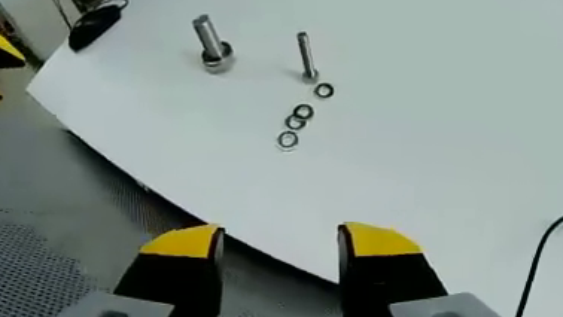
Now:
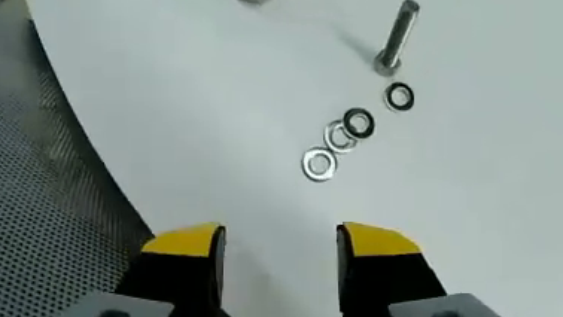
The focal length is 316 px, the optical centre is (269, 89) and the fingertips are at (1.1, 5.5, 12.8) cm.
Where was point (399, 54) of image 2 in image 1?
[313, 67]
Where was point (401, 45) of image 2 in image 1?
[310, 61]
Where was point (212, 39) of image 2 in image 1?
[201, 100]
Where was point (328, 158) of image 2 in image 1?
[291, 136]
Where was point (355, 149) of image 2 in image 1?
[306, 127]
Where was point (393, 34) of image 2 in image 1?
[303, 57]
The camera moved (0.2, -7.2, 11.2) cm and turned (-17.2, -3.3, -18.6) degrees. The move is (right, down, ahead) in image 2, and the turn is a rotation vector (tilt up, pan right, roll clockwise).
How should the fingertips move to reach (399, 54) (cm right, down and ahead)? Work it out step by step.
Same point in image 1: (313, 67)
Lens distortion: small
With the camera's turn undone = (313, 67) rotated by (17.2, 3.3, 18.6) degrees = (356, -12)
Shift in y = -12 - 54 = -66 px
Pixels from centre = -12 - 89 = -101 px
Depth = (focal length × move down - pixels from centre × move ahead) / shift = (316 × (-7.2) - (-101) × 11.2) / (-66) = (-2275.2 - (-1131.2)) / (-66) = -1144 / (-66) = 17.3 cm
Right of the camera ≈ 7.7 cm
Down from the camera ≈ -2.1 cm
Offset = (right, down, depth) - fingertips = (7.7, -2.1, 17.3) - (1.1, 5.5, 12.8) = (6.6, -7.6, 4.5) cm
If I closed now, would that point be between the fingertips? no
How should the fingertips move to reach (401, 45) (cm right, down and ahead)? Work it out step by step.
Same point in image 1: (310, 61)
Lens distortion: small
With the camera's turn undone = (310, 61) rotated by (17.2, 3.3, 18.6) degrees = (355, -20)
Shift in y = -20 - 45 = -65 px
Pixels from centre = -20 - 89 = -109 px
Depth = (focal length × move down - pixels from centre × move ahead) / shift = (316 × (-7.2) - (-109) × 11.2) / (-65) = (-2275.2 - (-1220.8)) / (-65) = -1054.4 / (-65) = 16.2 cm
Right of the camera ≈ 7.3 cm
Down from the camera ≈ -2.4 cm
Offset = (right, down, depth) - fingertips = (7.3, -2.4, 16.2) - (1.1, 5.5, 12.8) = (6.2, -7.9, 3.4) cm
If I closed now, would that point be between the fingertips? no
